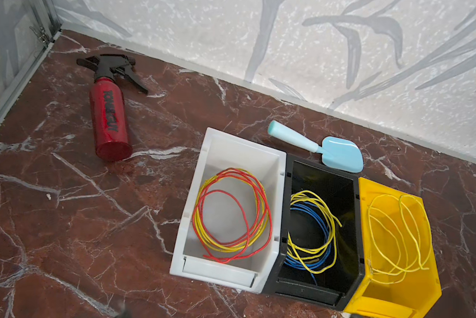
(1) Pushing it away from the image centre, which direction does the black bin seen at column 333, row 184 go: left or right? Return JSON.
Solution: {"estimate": "right"}
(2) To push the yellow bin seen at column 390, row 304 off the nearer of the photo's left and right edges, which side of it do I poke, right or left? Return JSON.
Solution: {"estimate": "left"}
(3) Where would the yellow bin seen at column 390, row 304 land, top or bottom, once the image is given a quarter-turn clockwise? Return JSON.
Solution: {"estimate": "bottom"}
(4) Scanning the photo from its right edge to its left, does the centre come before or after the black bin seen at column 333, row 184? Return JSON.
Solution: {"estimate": "after"}
